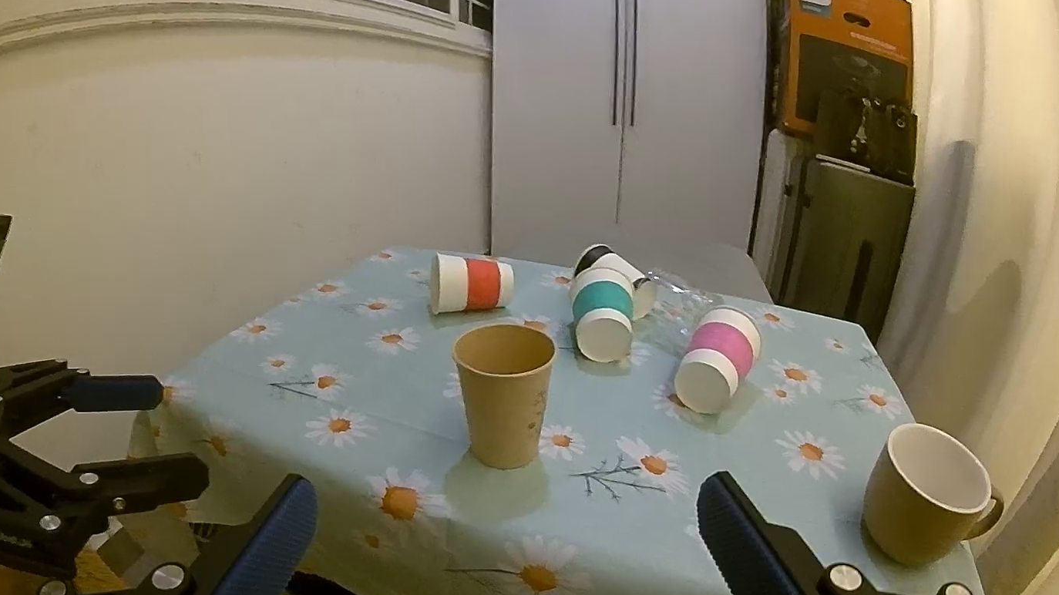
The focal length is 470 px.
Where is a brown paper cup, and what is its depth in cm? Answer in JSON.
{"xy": [502, 361], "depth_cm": 34.3}
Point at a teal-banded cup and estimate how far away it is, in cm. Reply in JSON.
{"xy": [601, 294], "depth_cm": 47.0}
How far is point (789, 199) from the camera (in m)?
1.138
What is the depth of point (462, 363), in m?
0.296
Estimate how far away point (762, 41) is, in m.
1.161
